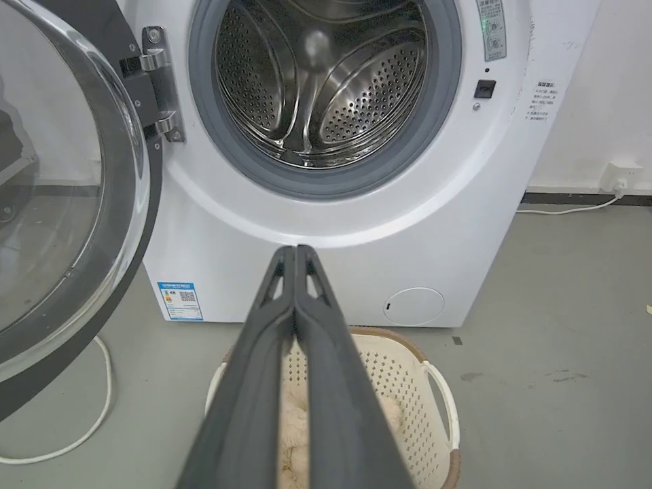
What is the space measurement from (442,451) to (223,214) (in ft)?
1.417

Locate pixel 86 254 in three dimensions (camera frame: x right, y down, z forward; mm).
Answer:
(-248, 11, 323)

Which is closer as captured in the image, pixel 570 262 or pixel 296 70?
pixel 296 70

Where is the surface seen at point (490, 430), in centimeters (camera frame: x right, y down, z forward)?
(27.0, 30.8, 55.9)

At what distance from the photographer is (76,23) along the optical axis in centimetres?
26.0

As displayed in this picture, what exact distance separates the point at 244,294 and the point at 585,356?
68.6 cm

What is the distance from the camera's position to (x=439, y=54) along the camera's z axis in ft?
1.280

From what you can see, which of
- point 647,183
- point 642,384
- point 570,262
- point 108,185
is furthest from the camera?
point 647,183

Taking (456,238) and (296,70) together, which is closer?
(456,238)

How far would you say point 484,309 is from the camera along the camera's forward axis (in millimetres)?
768

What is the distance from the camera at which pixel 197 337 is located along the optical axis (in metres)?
0.657

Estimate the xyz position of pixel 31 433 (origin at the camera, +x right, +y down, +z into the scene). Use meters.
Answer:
(-0.484, 0.313, 0.497)

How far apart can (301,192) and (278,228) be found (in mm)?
73

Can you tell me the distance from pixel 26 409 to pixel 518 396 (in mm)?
868

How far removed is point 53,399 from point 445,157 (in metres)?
0.764

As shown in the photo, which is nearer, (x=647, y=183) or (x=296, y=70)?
(x=296, y=70)

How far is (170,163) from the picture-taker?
0.456 m

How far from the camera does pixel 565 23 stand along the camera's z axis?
1.178 ft

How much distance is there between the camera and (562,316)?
0.760 metres

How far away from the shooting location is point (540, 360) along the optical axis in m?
0.670

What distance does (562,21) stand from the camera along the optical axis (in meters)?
0.357

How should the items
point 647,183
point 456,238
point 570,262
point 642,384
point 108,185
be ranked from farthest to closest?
point 647,183
point 570,262
point 642,384
point 456,238
point 108,185

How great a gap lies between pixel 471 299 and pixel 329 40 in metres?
0.592
